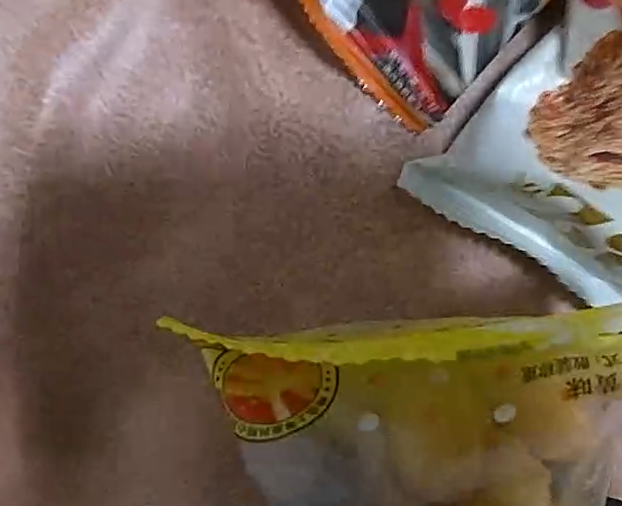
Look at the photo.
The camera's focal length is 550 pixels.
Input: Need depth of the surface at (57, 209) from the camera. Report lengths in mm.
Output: Around 140 mm.
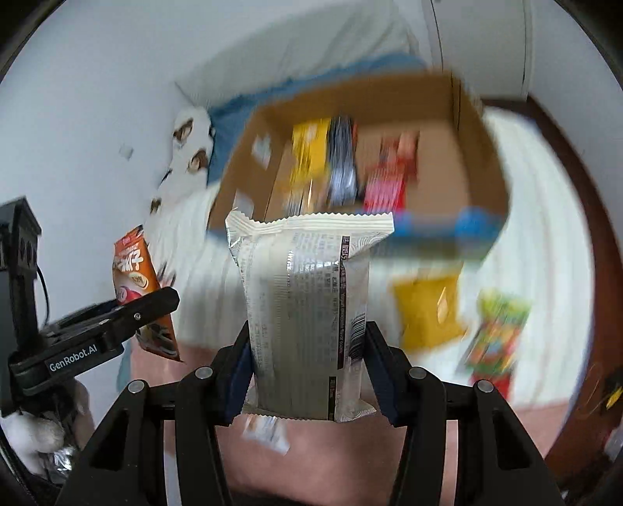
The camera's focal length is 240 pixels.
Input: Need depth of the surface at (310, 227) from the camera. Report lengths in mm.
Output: Around 108 mm.
